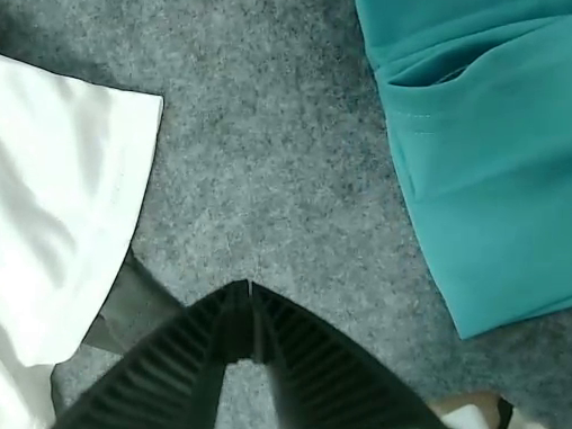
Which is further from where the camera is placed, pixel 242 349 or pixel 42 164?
pixel 42 164

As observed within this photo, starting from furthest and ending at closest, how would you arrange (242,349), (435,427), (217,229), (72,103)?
(217,229), (72,103), (242,349), (435,427)

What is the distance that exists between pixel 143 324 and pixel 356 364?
0.535 feet

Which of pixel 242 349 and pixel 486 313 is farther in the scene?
pixel 486 313

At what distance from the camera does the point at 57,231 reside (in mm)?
220

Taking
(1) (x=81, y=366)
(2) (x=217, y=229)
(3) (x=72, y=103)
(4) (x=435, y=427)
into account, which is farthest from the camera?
(1) (x=81, y=366)

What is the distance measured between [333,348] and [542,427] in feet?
0.547

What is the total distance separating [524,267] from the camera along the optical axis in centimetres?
21.9

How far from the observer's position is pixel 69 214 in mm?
221

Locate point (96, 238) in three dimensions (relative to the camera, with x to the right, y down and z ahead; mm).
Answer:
(-85, 11, 227)

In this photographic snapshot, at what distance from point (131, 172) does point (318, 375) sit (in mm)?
156

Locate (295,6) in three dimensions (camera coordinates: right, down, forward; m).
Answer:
(0.004, -0.086, 0.210)

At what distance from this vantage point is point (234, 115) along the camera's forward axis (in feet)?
0.731

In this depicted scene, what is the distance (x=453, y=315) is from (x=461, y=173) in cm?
6.2

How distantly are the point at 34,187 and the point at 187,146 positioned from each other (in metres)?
0.066

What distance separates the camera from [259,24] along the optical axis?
21.3 cm

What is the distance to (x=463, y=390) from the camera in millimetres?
228

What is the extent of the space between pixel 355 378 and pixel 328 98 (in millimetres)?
146

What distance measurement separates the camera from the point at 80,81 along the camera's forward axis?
0.698 ft

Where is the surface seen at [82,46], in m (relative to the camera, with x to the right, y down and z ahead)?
(-0.090, -0.074, 0.223)

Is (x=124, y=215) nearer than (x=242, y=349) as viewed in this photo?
No

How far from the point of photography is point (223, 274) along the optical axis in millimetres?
239

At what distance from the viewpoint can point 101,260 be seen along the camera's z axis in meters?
0.231
